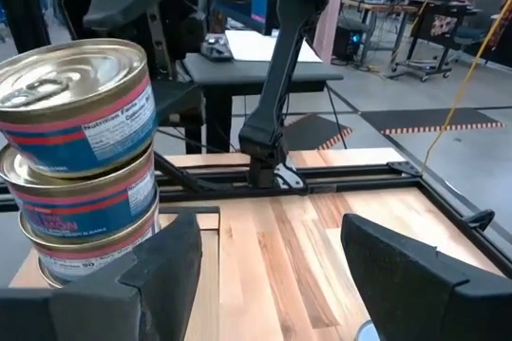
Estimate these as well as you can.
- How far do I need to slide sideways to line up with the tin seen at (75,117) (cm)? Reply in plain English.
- The side offset from the fingertips to the tin seen at (75,117) works out to 9.1 centimetres to the left.
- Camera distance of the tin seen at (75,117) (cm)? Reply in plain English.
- From the lens, the tin seen at (75,117) is about 14.3 centimetres away.
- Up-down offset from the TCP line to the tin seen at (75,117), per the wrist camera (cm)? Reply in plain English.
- In the eye-in-hand camera, the up/down gap between the gripper's aim and the tin seen at (75,117) is 2.9 centimetres up.
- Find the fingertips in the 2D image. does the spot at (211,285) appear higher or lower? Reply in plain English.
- The spot at (211,285) is lower in the 2D image.
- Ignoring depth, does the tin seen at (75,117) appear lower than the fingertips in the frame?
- No.
